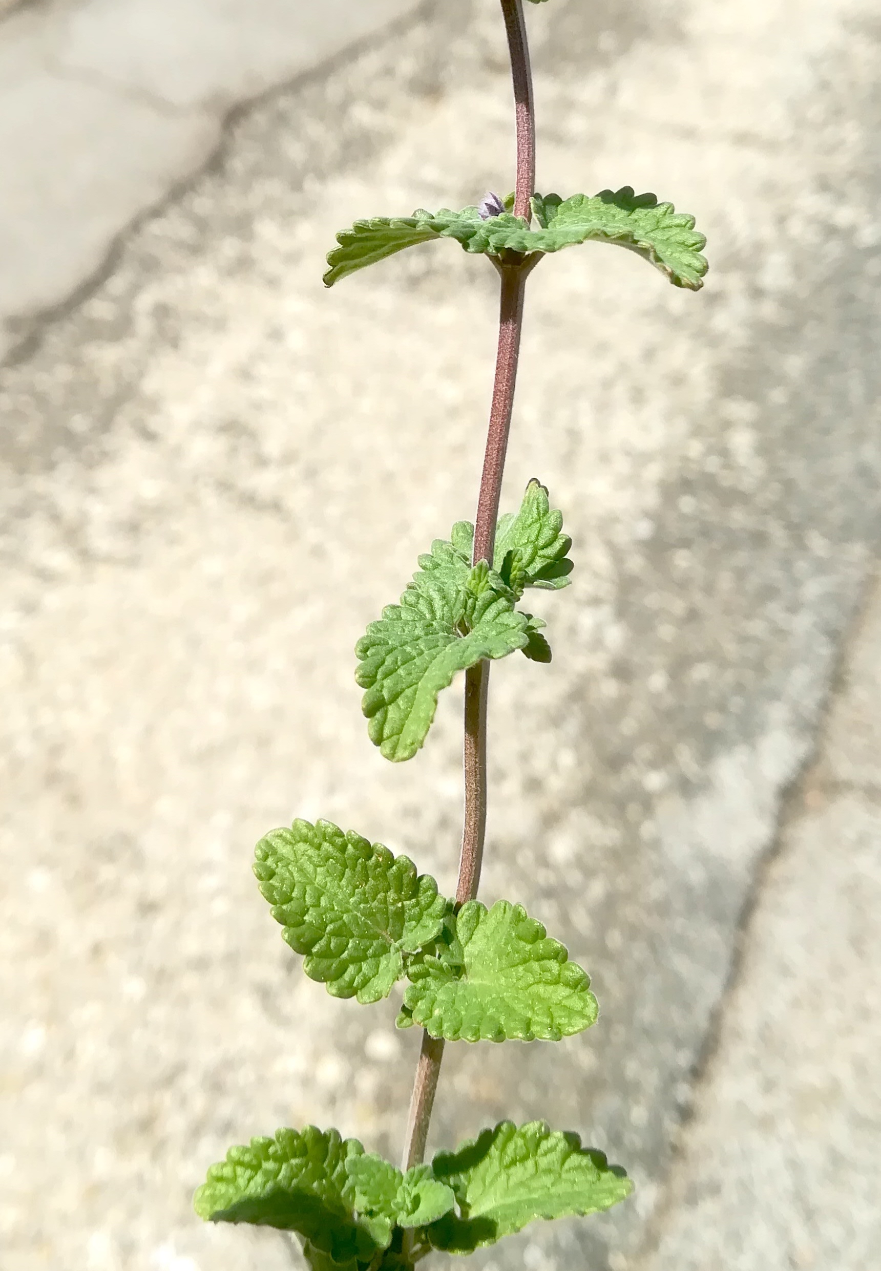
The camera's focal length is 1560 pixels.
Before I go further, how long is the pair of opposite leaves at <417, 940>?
about 0.048m

